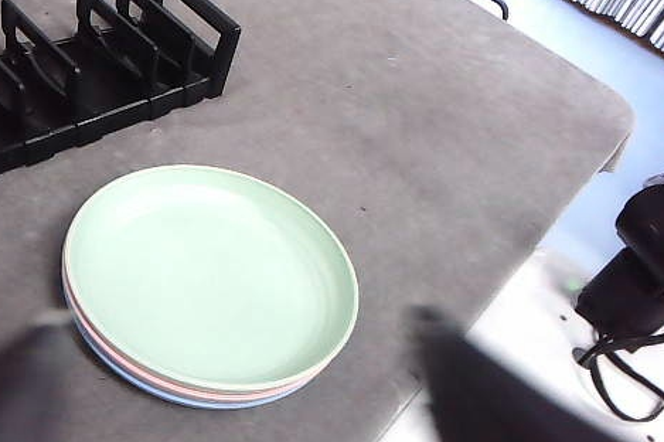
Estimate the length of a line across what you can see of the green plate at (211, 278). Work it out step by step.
Real size ≈ 20.6 cm
Edges: (73, 222), (350, 333)
Size in the image = √((350 − 73)² + (333 − 222)²) = 298 px
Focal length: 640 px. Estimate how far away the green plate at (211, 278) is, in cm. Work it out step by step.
Distance = focal length × real size ÷ size in the image = 640 × 20.6 ÷ 298 = 44.2 cm
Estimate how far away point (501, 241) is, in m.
0.607
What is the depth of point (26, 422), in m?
0.373
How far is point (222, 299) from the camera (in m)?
0.461
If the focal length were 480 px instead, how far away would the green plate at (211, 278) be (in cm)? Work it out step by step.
Distance = focal length × real size ÷ size in the image = 480 × 20.6 ÷ 298 = 33.2 cm
